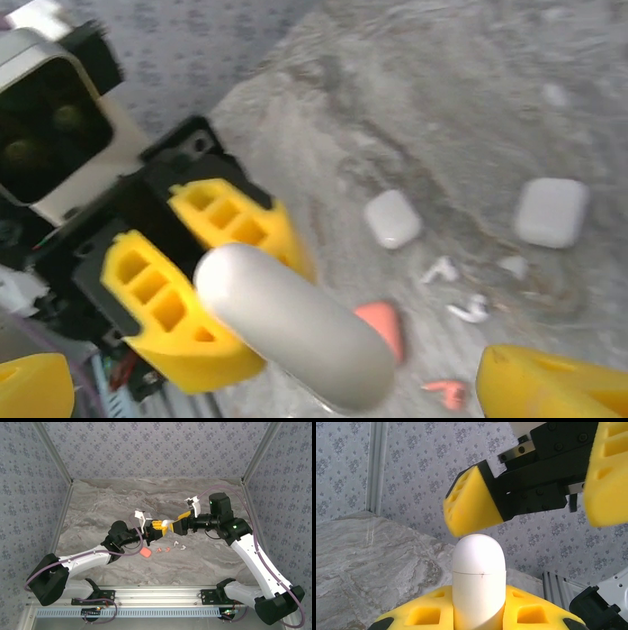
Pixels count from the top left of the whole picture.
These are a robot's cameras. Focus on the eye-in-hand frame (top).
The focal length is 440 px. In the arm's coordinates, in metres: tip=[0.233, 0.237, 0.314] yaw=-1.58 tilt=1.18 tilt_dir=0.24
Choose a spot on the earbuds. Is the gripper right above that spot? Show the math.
Earbuds: at (446, 389)
Going straight down, the gripper lands at: (301, 383)
Error right in the image ≈ -0.019 m, after correcting for the viewing angle (in raw pixels, the point is right of the landing spot)
Error up in the image ≈ 0.065 m
Image right, in the arm's axes = (cos(yaw), sin(yaw)) = (cos(-1.58), sin(-1.58)) = (-0.009, -1.000)
Image up, in the arm's axes = (-sin(yaw), cos(yaw)) = (1.000, -0.009)
Move = error right · image right + error up · image up = -0.019 · (-0.009, -1.000) + 0.065 · (1.000, -0.009) = (0.065, 0.018) m
Goal = tip + move = (0.233, 0.237) + (0.065, 0.018) = (0.298, 0.255) m
Distance to move = √(0.065² + 0.018²) = 0.067 m
Lined up (within 0.02 m)? 0.067 ≥ 0.02, so no
